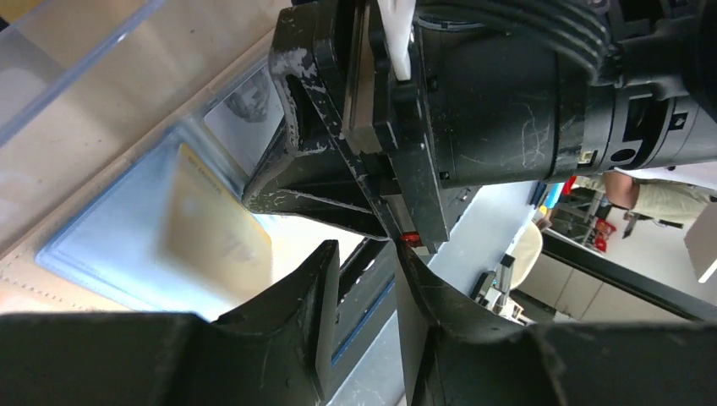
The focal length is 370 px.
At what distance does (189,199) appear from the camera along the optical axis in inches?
6.76

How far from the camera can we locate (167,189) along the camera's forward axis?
161mm

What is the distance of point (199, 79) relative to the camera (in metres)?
0.15

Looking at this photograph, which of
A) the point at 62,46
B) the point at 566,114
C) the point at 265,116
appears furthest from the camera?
the point at 265,116

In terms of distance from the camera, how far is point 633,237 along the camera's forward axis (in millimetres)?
4331

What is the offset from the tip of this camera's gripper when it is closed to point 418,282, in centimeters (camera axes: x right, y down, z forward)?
(1.4, 0.2, -5.2)

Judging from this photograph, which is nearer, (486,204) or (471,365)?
(471,365)

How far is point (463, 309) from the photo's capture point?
78mm

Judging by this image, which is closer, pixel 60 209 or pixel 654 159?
pixel 654 159

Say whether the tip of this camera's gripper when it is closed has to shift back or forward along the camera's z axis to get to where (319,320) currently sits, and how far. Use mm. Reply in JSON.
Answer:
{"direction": "back", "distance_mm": 52}

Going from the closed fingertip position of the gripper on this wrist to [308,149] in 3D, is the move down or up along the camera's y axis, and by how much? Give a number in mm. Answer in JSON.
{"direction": "up", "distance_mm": 36}

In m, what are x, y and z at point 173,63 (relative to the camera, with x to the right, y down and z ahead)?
(-0.075, -0.055, 0.142)

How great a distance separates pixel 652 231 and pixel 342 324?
5.17 metres

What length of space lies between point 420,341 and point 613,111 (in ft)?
0.25

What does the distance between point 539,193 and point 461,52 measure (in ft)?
2.70

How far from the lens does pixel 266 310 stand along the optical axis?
76 mm

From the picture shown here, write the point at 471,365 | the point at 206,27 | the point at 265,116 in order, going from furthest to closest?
the point at 265,116 → the point at 206,27 → the point at 471,365

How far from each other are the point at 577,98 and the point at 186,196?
0.523ft

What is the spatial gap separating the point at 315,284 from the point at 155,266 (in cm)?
11.6

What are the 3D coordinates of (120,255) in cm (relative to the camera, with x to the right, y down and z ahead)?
(-10.6, 2.3, 15.7)

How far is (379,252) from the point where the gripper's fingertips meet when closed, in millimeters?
205

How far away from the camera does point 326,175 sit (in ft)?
0.49

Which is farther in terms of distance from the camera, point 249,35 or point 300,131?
point 249,35

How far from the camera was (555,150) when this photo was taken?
0.10 meters

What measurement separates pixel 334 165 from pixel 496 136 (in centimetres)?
6.4

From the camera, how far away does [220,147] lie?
173 millimetres

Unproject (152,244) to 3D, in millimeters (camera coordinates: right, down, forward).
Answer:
(-97, 19, 166)
